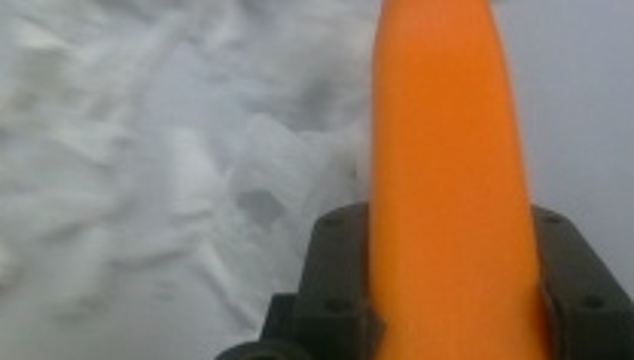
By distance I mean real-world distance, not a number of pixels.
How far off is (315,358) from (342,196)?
98 millimetres

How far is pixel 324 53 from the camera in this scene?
199mm

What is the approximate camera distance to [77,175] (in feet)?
0.582

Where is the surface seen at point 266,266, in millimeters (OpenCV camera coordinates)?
(-12, 21, 161)

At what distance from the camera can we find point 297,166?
0.177 m

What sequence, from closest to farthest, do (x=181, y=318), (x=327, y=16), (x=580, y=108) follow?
1. (x=181, y=318)
2. (x=580, y=108)
3. (x=327, y=16)

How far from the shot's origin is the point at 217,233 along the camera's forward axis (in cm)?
16.7

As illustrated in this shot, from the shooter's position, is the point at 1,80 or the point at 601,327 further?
the point at 1,80

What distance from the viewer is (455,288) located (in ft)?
0.260

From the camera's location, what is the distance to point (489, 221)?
81mm

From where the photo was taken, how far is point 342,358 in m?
0.075

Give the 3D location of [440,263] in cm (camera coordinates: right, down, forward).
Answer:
(1.5, 1.0, 8.1)

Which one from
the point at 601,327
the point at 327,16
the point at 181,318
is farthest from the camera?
the point at 327,16

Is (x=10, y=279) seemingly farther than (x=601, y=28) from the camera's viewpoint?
No

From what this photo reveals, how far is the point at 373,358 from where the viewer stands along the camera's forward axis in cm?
7.9

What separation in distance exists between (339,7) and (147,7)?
0.058 m

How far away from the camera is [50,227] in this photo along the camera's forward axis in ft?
0.556

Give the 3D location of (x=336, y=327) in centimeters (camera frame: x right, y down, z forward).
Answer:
(0.2, 1.7, 7.6)

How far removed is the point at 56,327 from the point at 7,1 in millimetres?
110

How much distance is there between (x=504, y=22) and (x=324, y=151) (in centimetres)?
7.4

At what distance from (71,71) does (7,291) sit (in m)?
0.067

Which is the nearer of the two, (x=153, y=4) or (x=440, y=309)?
(x=440, y=309)

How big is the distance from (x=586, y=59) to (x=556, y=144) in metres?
0.035
